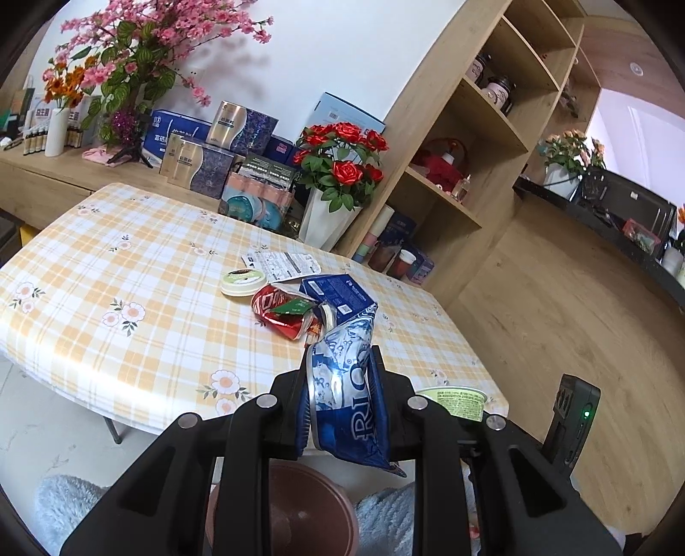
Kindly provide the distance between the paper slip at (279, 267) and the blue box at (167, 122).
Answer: Best guess: 766mm.
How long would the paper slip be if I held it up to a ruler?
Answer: It's 162mm long.
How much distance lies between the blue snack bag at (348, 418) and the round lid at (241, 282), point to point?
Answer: They're about 374mm apart.
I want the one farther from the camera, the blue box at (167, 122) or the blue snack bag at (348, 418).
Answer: The blue box is the more distant one.
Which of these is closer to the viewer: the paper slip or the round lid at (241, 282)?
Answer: The round lid is closest.
